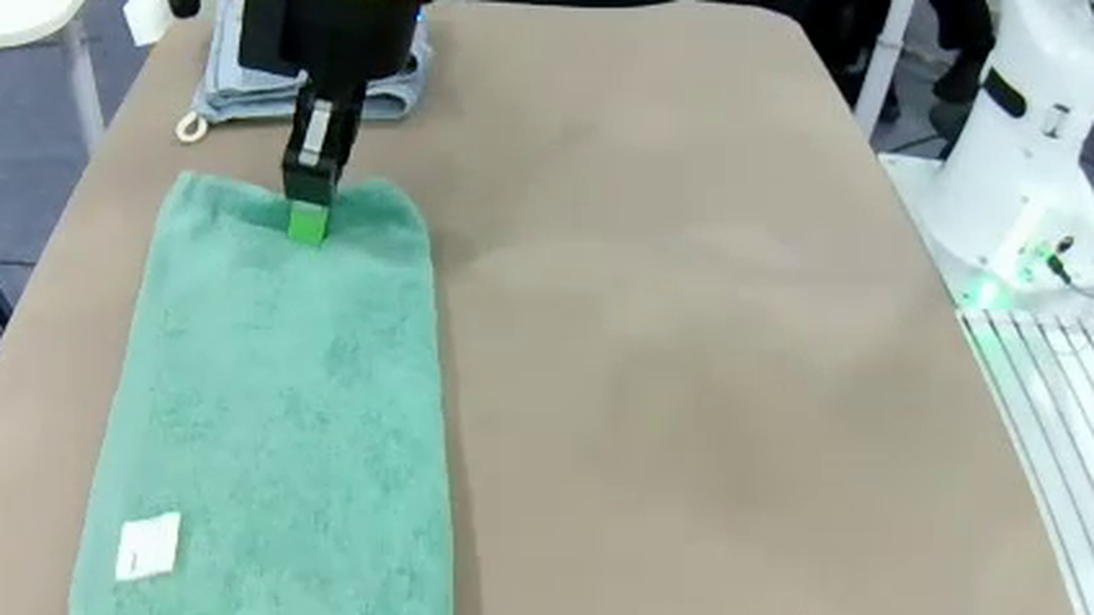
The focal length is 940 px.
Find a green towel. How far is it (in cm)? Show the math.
Pixel: (276, 418)
Edge pixels: (106, 434), (444, 434)
Span in pixels = 444 - 106 = 338 px
Real span ≈ 17.1 cm
Distance = focal length * real span / span in pixels = 940 * 17.1 / 338 = 47.6 cm
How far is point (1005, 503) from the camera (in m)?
0.461
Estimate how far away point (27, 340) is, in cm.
50.8
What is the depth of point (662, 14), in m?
0.816
